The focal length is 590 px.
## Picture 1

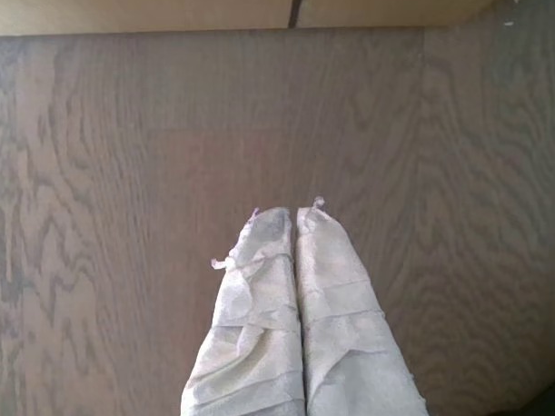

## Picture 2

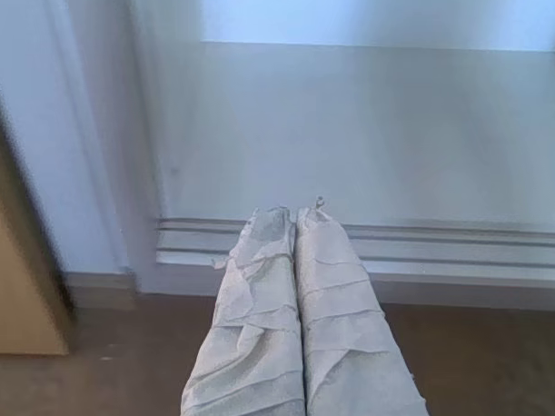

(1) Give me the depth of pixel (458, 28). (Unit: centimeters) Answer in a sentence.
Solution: Pixel (458, 28) lies at roughly 126.9 cm from the camera.
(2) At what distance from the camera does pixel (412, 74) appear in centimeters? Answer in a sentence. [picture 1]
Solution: From the lens, pixel (412, 74) is about 60.2 cm away.
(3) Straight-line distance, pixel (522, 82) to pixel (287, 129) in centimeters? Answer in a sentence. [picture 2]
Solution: The estimated distance from pixel (287, 129) to pixel (522, 82) is 48.9 cm.
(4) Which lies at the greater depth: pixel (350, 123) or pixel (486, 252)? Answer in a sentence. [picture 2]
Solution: As for pixel (350, 123) and pixel (486, 252), the farther away is pixel (350, 123).
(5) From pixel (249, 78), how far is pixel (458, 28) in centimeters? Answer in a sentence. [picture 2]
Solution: A straight line from pixel (249, 78) to pixel (458, 28) would be 44.0 cm long.
